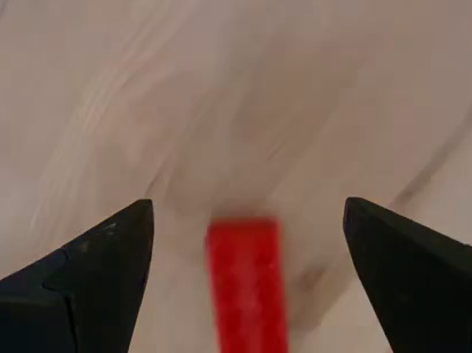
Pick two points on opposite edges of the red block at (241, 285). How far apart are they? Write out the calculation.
Physical size ≈ 3.2 cm
Opposite edges: (210, 288), (283, 283)
Apparent size = √((283 - 210)² + (288 - 283)²) = 73 px
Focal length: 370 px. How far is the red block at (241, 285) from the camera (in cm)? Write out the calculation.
Depth = focal length × physical size / apparent size = 370 × 3.2 / 73 = 16.2 cm
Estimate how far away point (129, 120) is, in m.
0.166
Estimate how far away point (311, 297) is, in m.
0.182
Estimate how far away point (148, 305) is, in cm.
19.1
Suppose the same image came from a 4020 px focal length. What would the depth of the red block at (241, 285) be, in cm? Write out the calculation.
Depth = focal length × physical size / apparent size = 4020 × 3.2 / 73 = 176.2 cm
